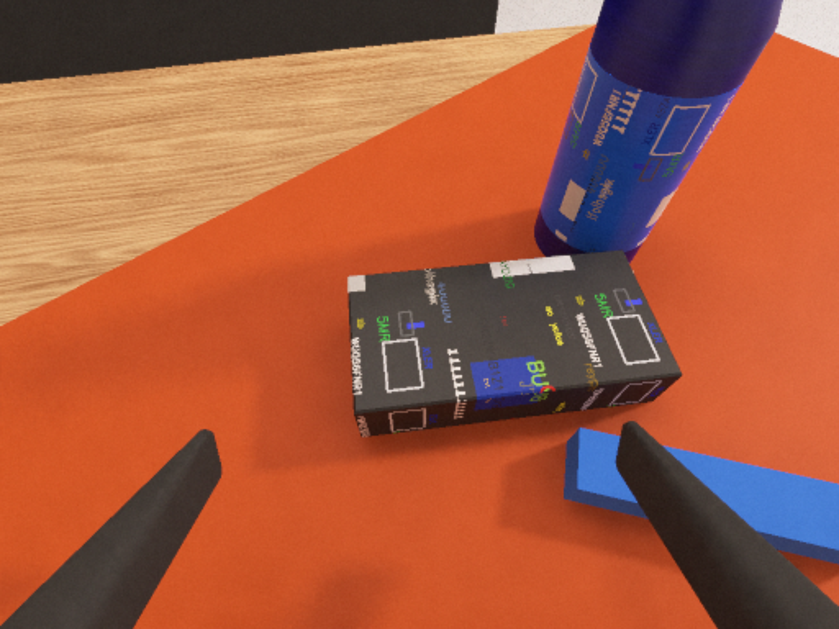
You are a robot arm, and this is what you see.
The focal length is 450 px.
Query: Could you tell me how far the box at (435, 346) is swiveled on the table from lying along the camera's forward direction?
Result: 83°.
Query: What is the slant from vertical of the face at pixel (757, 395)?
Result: 90°.
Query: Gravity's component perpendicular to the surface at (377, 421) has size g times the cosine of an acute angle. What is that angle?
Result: 90°.
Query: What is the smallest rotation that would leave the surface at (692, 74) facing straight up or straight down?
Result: 90°.
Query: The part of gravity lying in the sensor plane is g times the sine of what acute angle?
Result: 33°.
